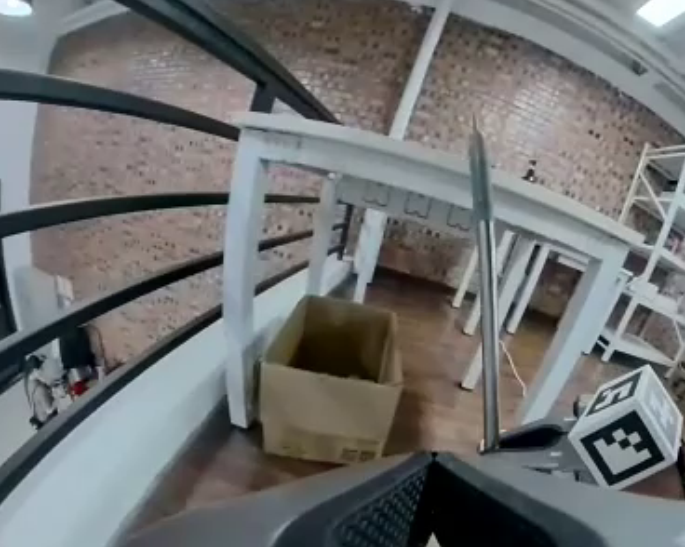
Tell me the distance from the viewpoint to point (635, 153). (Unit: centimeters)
167.7 cm
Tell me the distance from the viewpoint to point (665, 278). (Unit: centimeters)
176.7 cm
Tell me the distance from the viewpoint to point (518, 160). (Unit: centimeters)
202.7 cm
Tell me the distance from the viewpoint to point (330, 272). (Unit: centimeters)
192.3 cm
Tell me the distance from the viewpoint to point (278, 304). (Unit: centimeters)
129.7 cm
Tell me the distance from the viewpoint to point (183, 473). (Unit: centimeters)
55.9 cm
